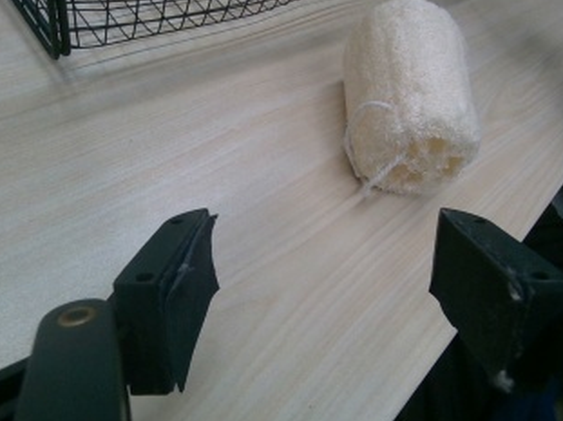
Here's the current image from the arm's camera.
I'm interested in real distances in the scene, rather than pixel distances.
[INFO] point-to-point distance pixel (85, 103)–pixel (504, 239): 6.6 in
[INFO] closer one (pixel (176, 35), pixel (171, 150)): Pixel (171, 150)
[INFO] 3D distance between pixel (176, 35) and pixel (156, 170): 3.3 in
